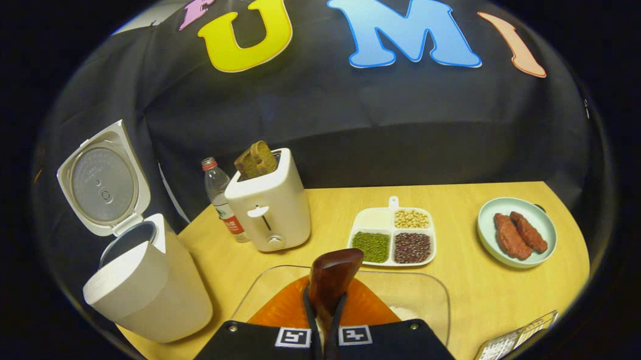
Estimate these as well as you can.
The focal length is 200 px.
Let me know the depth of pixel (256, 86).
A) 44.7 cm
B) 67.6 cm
A) 44.7 cm
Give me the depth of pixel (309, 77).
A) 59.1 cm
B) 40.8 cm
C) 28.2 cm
B) 40.8 cm
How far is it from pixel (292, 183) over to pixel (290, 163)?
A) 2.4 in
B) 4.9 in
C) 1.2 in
A) 2.4 in
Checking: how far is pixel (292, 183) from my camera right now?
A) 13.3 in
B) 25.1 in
A) 13.3 in
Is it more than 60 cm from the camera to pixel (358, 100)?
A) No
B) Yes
A) No
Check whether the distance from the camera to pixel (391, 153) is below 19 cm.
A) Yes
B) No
B) No
